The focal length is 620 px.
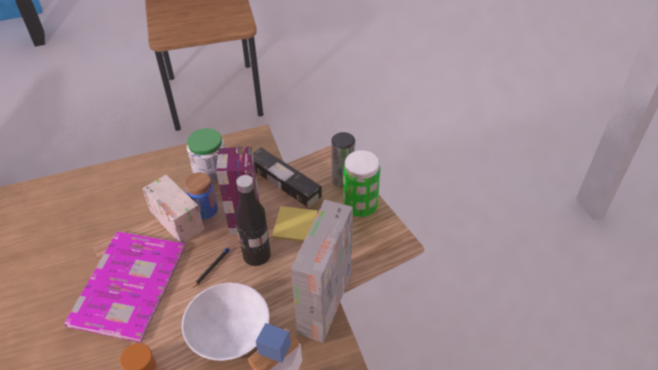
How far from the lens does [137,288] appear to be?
125.9cm

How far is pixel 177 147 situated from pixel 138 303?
456 millimetres

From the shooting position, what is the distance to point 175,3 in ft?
8.813

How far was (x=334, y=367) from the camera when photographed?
3.781 feet

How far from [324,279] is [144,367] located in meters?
0.366

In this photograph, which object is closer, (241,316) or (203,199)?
(241,316)

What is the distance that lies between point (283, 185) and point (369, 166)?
232 mm

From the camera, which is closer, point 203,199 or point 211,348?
point 211,348

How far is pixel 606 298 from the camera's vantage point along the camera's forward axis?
2202 mm

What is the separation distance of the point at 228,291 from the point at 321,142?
1.580 m

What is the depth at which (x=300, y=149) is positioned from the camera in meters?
2.727

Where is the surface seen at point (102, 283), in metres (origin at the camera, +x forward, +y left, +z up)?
(1.268, 0.462, -0.201)

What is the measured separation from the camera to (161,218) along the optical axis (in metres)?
1.357

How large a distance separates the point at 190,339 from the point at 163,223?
1.006 ft

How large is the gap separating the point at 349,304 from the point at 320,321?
1.085m

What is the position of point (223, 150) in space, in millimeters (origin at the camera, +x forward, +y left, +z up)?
(1255, 213, 70)

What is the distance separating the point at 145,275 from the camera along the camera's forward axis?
1280mm

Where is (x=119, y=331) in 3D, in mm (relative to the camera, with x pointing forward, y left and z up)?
(1194, 402, -282)

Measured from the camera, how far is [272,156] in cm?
147.1

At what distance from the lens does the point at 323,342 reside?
1.185m
